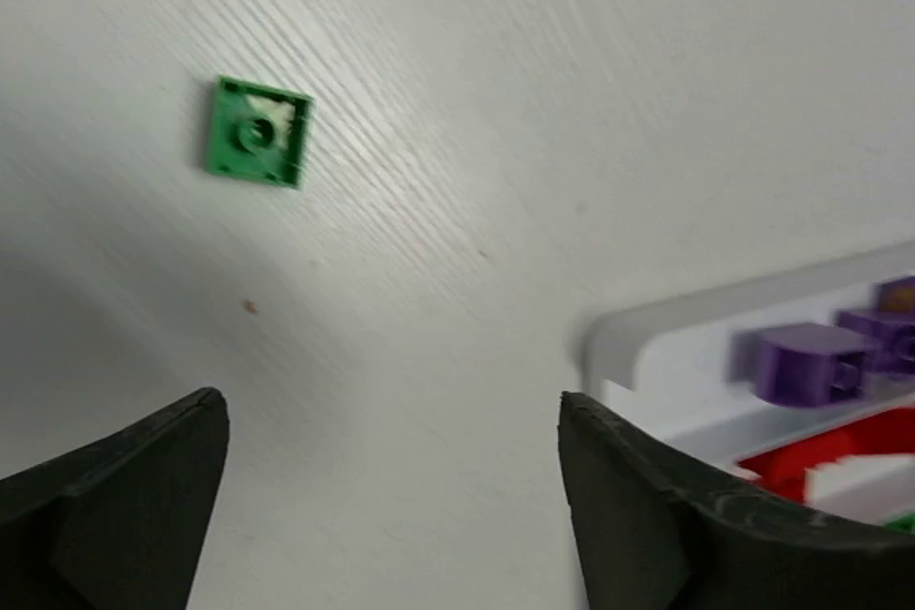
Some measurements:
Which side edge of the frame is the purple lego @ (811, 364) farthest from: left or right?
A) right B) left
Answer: B
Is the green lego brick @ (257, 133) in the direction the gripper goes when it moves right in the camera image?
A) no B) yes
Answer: A
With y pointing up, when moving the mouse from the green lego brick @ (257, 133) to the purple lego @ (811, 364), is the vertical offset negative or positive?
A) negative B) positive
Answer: A
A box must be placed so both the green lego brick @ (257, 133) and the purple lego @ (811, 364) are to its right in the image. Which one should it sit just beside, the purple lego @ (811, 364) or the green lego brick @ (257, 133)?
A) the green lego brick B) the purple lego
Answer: A
